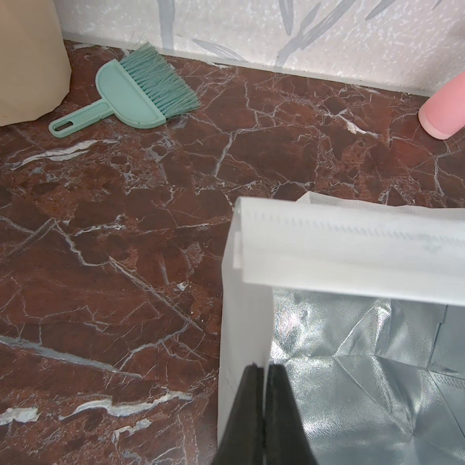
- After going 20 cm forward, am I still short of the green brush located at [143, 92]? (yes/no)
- yes
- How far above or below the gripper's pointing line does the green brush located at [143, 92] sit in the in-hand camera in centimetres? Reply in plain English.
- The up/down move of the end effector in its own frame that lines it up with the green brush located at [143, 92] is 8.5 cm up.
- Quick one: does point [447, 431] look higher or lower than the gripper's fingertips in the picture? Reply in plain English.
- In the picture, point [447, 431] appears lower than the gripper's fingertips.
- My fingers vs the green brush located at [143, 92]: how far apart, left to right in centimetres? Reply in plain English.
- The side offset from the fingertips to the green brush located at [143, 92] works out to 18.0 cm to the left.
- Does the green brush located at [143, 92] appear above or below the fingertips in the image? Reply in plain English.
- The green brush located at [143, 92] appears above the fingertips in the image.
